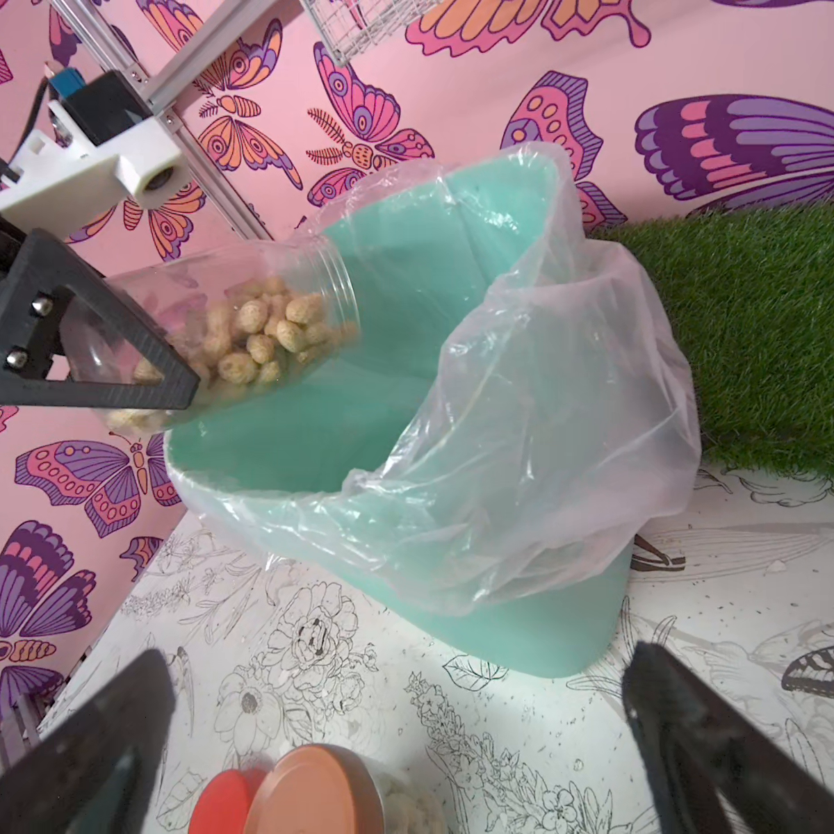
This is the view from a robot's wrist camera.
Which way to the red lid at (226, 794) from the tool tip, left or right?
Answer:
left
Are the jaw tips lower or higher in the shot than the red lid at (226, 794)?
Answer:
higher
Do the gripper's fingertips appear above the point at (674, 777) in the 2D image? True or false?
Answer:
true
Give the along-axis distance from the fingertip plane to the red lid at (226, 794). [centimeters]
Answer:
around 14.6 cm
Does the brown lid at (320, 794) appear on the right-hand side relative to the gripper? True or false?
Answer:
false
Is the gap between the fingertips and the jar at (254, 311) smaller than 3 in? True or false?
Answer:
false
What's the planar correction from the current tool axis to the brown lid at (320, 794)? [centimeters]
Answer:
4.4 cm to the left, 20.4 cm down
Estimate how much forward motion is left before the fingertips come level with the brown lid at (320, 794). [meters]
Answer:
around 0.079 m
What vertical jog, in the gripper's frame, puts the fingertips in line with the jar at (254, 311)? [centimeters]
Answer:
2.8 cm up
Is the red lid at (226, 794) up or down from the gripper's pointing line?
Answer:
down
